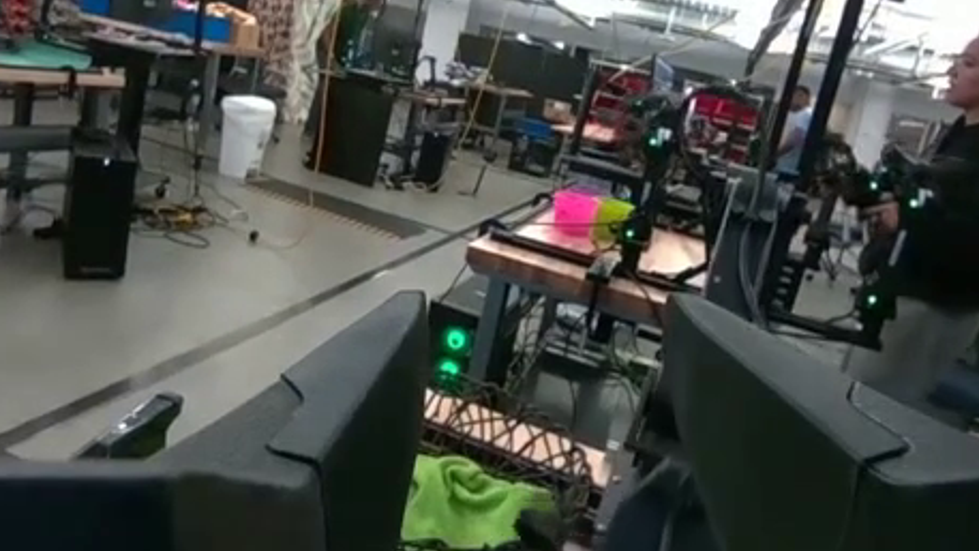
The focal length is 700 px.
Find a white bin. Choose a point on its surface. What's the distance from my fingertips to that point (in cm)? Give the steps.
Where the fingertips would meet: at (555, 328), depth ≈ 11.0 cm
White bin: at (245, 136), depth ≈ 546.4 cm
Ahead = object depth - fingertip depth = 546.4 - 11.0 = 535.4 cm
Right of the fingertips ≈ -194.6 cm
Down from the fingertips ≈ -58.0 cm
Total distance = √(ahead² + right² + down²) = √(535.4² + (-194.6)² + (-58.0)²) = 572.6 cm
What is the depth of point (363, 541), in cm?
7.0
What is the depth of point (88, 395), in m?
2.341
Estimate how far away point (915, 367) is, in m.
1.795
